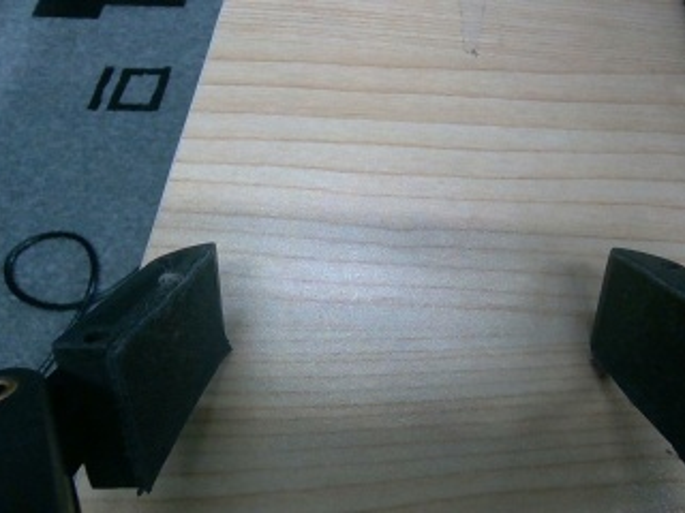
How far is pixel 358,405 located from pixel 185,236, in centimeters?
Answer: It comes to 6 cm.
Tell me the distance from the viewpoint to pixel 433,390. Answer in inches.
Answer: Looks like 4 in.
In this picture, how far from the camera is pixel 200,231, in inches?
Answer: 5 in.
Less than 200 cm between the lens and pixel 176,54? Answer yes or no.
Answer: yes
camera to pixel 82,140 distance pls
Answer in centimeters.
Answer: 94 cm or so.
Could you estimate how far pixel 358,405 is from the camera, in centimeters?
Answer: Close to 9 cm.
